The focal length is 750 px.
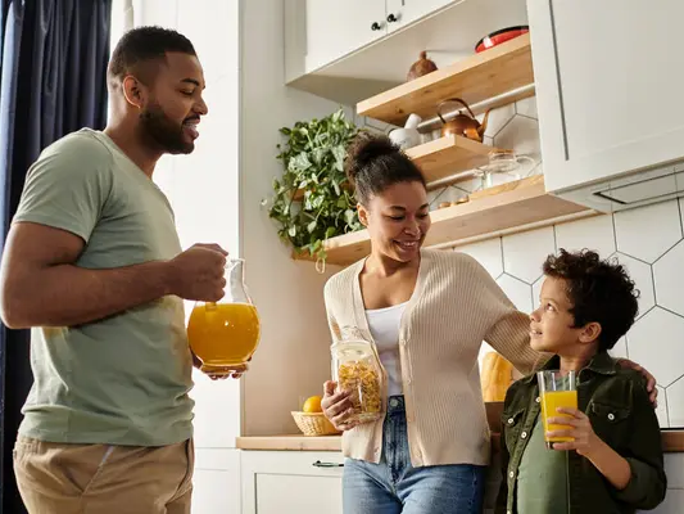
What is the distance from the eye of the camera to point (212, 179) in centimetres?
260

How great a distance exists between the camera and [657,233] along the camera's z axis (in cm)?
204

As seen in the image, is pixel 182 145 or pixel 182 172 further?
pixel 182 172

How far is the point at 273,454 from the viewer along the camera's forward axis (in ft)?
7.11

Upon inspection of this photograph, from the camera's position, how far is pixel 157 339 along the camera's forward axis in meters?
1.24

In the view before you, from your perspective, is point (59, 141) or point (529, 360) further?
point (529, 360)

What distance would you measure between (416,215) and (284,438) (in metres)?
0.84

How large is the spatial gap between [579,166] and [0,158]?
1.83 metres

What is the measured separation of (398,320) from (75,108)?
5.61 feet

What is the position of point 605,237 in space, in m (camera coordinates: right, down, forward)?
(0.76, -0.06, 2.14)

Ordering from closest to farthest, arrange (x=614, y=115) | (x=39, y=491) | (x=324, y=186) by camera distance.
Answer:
(x=39, y=491) < (x=614, y=115) < (x=324, y=186)

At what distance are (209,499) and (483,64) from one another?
5.19ft

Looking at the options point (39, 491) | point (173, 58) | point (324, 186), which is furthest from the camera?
point (324, 186)

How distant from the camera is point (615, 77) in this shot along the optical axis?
1.77 m

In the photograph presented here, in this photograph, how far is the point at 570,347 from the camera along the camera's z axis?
4.72 ft

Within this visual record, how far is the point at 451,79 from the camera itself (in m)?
2.28

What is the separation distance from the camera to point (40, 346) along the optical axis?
1.22 meters

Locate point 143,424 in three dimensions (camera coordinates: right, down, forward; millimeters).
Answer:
(-307, 259, 1161)

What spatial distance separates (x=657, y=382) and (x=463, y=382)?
2.51ft

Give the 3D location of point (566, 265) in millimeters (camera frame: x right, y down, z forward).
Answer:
(440, 16, 1457)

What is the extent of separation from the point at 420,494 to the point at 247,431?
103cm

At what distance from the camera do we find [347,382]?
1.47 metres

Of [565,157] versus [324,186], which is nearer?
[565,157]
